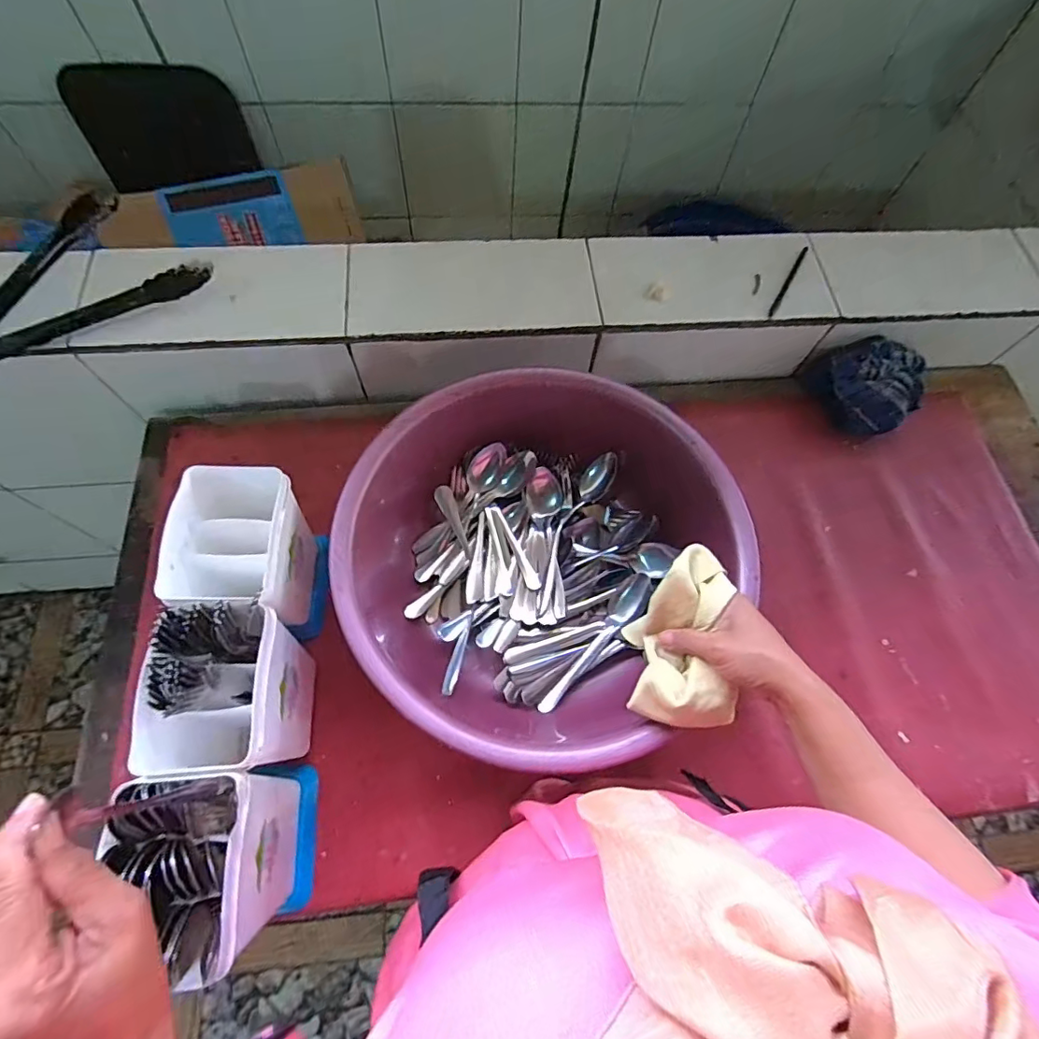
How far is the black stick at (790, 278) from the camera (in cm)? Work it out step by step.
Endpoints: (807, 246), (768, 319)
Actual size ≈ 10.4 cm
Apparent size = √((807 − 768)² + (319 − 246)²) = 83 px
Focal length ≈ 530 px
Distance from the camera = focal length × actual size ÷ apparent size = 530 × 10.4 ÷ 83 = 66.4 cm
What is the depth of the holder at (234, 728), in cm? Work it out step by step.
Endpoints: (134, 694), (315, 693)
Actual size ≈ 15.9 cm
Apparent size = √((315 − 134)² + (694 − 693)²) = 181 px
Distance from the camera = focal length × actual size ÷ apparent size = 530 × 15.9 ÷ 181 = 46.6 cm
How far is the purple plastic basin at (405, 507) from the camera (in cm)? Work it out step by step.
Endpoints: (328, 564), (760, 564)
Actual size ≈ 45.7 cm
Apparent size = 760 − 328 = 432 px
Distance from the camera = focal length × actual size ÷ apparent size = 530 × 45.7 ÷ 432 = 56.1 cm
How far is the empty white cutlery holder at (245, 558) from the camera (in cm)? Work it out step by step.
Endpoints: (282, 471), (282, 622)
Actual size ≈ 14.8 cm
Apparent size = 622 − 471 = 151 px
Distance from the camera = focal length × actual size ÷ apparent size = 530 × 14.8 ÷ 151 = 51.9 cm
